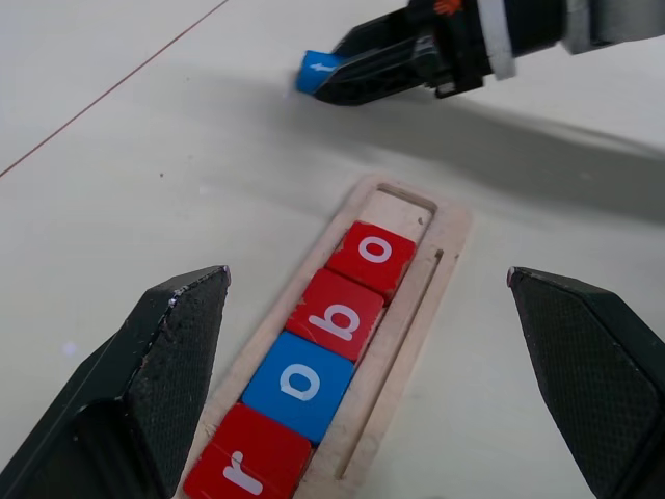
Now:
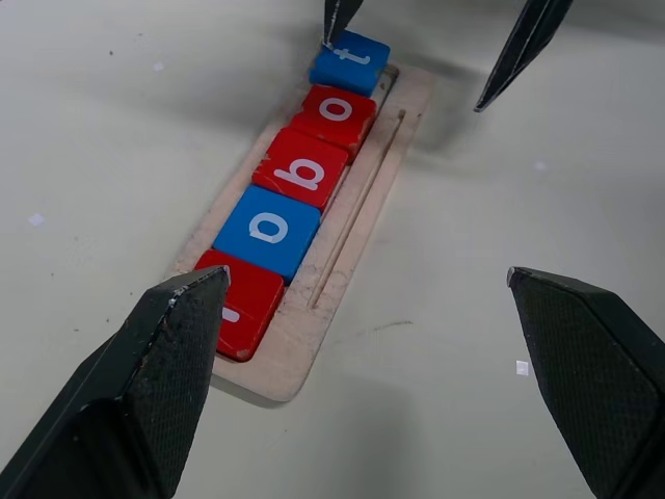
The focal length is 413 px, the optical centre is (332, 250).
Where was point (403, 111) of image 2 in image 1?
[441, 251]
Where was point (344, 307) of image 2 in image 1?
[373, 477]
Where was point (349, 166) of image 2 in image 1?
[384, 313]
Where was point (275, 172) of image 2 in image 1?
[310, 318]
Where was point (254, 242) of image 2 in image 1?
[284, 398]
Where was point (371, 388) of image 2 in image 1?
out of view
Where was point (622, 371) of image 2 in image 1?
on the gripper
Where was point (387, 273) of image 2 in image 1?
[420, 439]
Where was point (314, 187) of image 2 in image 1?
[348, 337]
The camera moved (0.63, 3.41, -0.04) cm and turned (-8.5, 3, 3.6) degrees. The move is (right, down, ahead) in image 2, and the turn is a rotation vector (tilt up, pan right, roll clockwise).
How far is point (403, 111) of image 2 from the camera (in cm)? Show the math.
In image 1: (441, 251)
Lens distortion: small
With the camera's turn undone = (441, 251) rotated by (8.5, -3, -3.6) degrees = (417, 183)
Parallax in y = 183 - 111 = 72 px
Pixels from centre = 183 - 250 = -67 px
Depth = (focal length * move down - pixels from centre * move ahead) / parallax = (413 * 3.41 - (-67) * (-0.04)) / 72 = (1408.33 - 2.68) / 72 = 1405.65 / 72 = 19.5 cm
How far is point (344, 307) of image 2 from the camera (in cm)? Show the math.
In image 1: (373, 477)
Lens distortion: small
With the camera's turn undone = (373, 477) rotated by (8.5, -3, -3.6) degrees = (361, 400)
Parallax in y = 400 - 307 = 93 px
Pixels from centre = 400 - 250 = 150 px
Depth = (focal length * move down - pixels from centre * move ahead) / parallax = (413 * 3.41 - 150 * (-0.04)) / 93 = (1408.33 - (-6)) / 93 = 1414.33 / 93 = 15.2 cm
